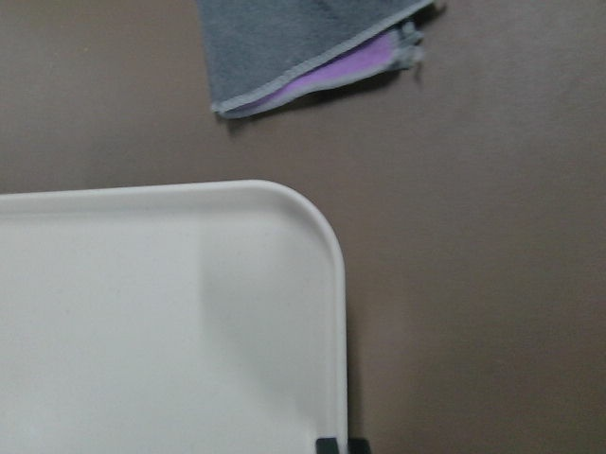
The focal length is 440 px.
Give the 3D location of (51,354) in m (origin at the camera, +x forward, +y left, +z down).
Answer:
(0.208, 0.120, 0.061)

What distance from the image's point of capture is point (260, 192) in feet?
0.609

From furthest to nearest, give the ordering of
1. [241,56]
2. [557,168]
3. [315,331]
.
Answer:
[241,56]
[557,168]
[315,331]

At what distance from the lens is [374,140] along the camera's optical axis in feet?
0.770

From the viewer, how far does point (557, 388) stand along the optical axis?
19.9 centimetres

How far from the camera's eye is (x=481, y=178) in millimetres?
215

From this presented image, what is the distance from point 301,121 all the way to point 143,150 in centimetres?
11.1

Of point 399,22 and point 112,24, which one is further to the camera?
point 112,24

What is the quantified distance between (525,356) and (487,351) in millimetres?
16

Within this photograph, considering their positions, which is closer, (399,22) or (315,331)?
(315,331)

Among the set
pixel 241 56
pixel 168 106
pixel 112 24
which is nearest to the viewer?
pixel 241 56

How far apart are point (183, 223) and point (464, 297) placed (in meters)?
0.140

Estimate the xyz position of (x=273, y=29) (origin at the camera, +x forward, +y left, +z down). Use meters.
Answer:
(0.246, 0.017, -0.110)

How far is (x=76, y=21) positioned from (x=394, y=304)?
29.8cm

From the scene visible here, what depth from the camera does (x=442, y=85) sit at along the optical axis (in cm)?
22.3

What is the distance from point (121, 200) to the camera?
20.3 cm

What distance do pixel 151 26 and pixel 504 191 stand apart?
0.800 feet

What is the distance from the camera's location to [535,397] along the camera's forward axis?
20.1 centimetres

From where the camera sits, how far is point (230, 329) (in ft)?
0.626

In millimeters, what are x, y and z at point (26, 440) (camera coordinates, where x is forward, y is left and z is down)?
(204, 130, 101)

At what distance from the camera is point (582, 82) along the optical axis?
0.662ft

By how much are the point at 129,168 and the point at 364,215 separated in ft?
0.532

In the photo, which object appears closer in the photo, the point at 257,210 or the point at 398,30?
the point at 257,210
